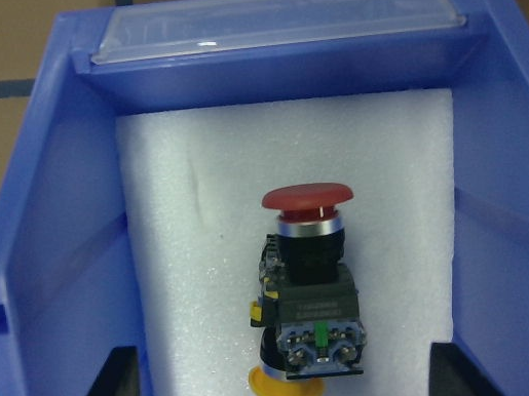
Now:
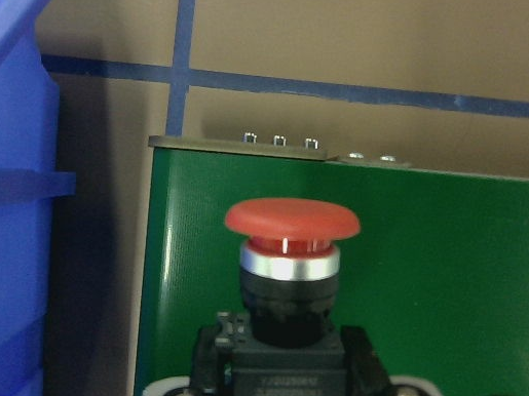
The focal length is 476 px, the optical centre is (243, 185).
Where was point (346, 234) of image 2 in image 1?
moved
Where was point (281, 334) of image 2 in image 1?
moved
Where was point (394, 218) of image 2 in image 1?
out of view
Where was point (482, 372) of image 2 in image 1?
out of view
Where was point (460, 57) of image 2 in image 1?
out of view
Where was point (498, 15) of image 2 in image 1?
out of view
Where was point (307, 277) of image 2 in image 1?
moved
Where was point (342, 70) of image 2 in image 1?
out of view
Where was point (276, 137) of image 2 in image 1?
out of view
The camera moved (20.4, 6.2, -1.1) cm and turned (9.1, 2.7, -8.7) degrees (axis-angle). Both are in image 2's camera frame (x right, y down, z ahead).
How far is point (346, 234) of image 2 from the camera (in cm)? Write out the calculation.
Same point in image 1: it moved, so can't triangulate
Estimated depth ≈ 13.5 cm
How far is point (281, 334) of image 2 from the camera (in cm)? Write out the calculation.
Same point in image 1: it moved, so can't triangulate
Estimated depth ≈ 13.3 cm
